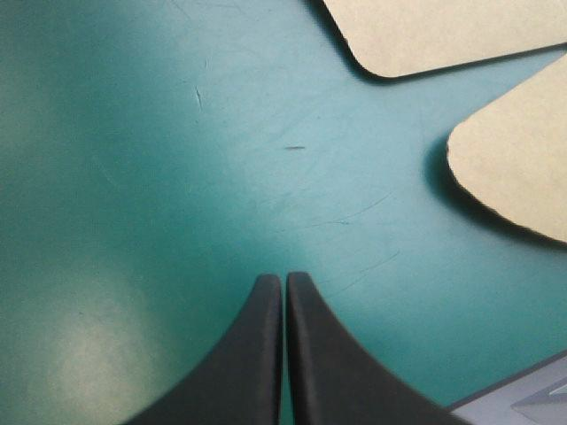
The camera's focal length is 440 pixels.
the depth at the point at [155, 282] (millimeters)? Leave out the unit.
191
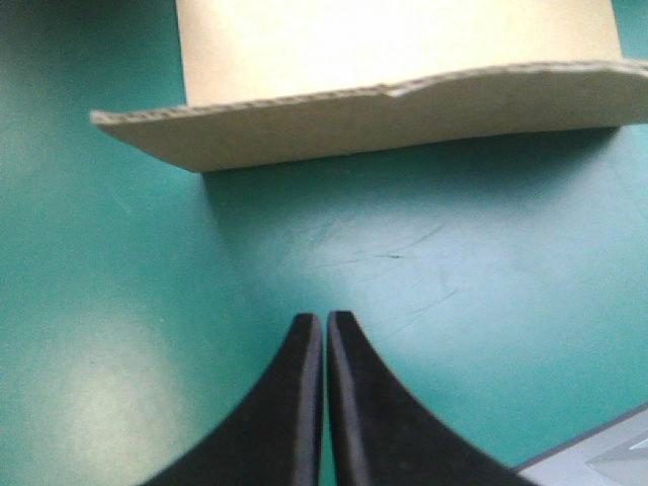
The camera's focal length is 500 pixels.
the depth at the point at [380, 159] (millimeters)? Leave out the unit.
200
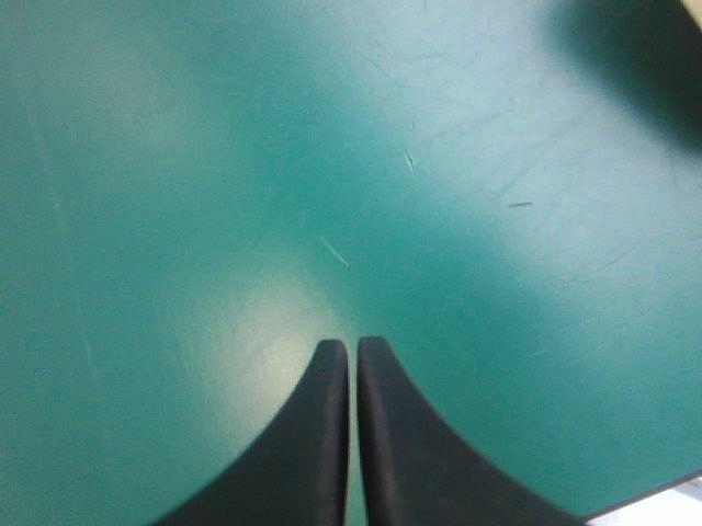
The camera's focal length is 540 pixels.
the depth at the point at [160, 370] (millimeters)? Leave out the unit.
274
